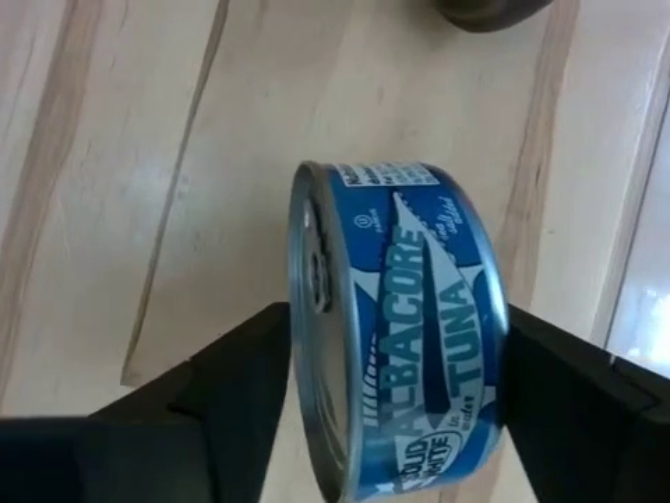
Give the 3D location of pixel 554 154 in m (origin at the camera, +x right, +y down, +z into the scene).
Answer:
(0.088, -0.039, 0.178)

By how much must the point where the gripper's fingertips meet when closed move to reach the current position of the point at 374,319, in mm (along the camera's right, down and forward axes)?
(-8, -6, -29)

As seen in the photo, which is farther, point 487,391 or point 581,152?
point 581,152

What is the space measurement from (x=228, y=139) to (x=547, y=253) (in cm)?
13.0

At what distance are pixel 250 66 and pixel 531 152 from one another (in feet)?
0.364

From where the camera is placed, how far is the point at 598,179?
0.597 ft

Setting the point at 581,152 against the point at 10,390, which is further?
the point at 581,152

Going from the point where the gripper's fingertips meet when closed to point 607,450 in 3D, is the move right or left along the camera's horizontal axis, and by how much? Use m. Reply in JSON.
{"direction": "right", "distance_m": 0.023}

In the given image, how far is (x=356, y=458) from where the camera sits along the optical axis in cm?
8.4

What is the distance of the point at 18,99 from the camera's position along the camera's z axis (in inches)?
5.68

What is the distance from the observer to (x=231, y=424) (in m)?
0.069

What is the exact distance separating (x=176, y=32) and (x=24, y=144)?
0.060 metres

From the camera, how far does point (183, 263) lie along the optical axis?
0.511ft

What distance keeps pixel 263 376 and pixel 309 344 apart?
0.104 feet

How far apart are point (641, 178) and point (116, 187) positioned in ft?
0.669

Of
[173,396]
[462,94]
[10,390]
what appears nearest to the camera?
[173,396]

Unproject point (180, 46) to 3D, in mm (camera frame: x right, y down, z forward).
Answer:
(-51, -68, 152)

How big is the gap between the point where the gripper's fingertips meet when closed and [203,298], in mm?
77

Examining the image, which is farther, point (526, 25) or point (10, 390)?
point (526, 25)

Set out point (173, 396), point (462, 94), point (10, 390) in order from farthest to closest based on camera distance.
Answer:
point (462, 94) → point (10, 390) → point (173, 396)

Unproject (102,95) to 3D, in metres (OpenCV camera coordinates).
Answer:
(-0.075, -0.050, 0.148)

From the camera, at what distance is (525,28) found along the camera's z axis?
173 millimetres

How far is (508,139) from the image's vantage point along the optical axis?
0.571 feet

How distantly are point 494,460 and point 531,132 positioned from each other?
0.433 feet

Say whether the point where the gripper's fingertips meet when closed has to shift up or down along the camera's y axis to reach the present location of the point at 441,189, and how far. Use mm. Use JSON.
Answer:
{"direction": "up", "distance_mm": 30}

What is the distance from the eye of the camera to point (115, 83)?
14.9cm

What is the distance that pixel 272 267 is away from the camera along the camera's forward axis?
0.161 m
